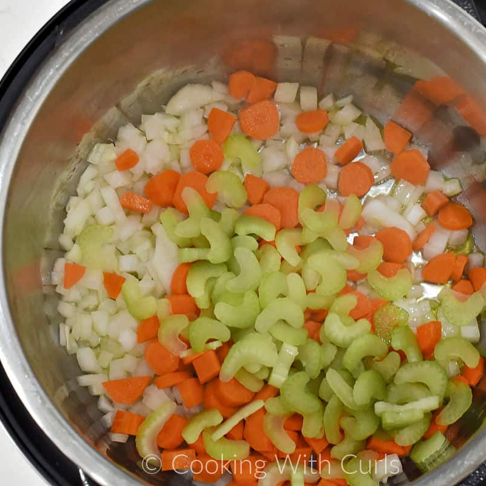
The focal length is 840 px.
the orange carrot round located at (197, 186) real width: 2.0cm.
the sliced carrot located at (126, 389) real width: 1.2cm.
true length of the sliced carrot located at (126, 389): 2.1cm.
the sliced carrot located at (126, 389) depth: 38.8cm.
